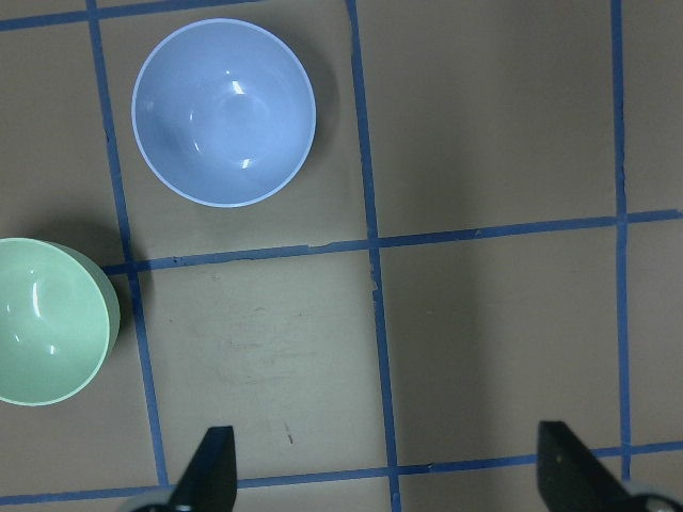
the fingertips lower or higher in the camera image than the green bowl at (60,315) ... lower
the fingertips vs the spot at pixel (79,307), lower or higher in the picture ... lower
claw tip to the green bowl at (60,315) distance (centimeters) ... 44.3
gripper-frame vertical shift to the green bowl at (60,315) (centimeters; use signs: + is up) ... -3.7
